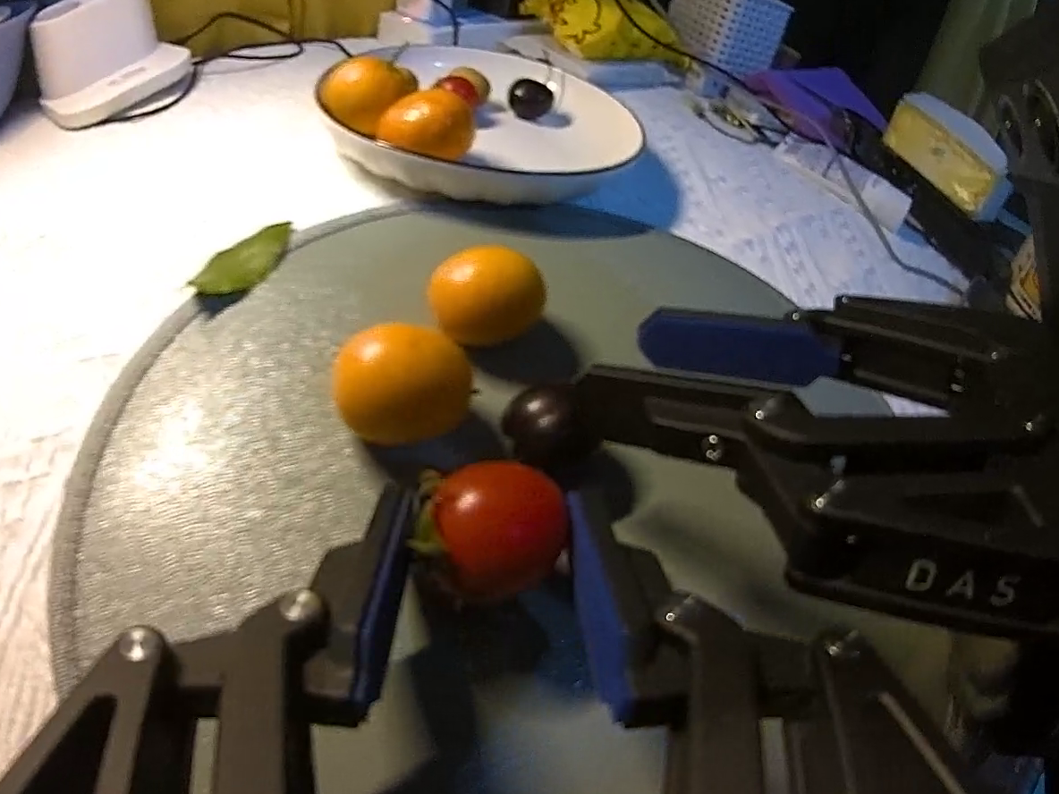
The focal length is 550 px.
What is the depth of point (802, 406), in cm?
9.2
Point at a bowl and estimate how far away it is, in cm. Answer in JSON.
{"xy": [586, 139], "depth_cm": 29.7}
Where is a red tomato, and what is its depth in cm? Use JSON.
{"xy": [501, 519], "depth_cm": 10.4}
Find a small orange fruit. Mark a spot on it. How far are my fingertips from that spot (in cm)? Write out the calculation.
Where the fingertips would meet: at (483, 510), depth ≈ 13.1 cm
Small orange fruit: at (487, 292), depth ≈ 16.2 cm
Ahead = object depth − fingertip depth = 16.2 − 13.1 = 3.1 cm
Right of the fingertips ≈ 0.1 cm
Down from the fingertips ≈ -5.7 cm
Distance = √(ahead² + right² + down²) = √(3.1² + 0.1² + (-5.7)²) = 6.5 cm
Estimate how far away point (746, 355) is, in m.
0.14
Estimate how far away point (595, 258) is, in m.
0.23
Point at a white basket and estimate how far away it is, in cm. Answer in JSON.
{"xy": [730, 27], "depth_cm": 41.3}
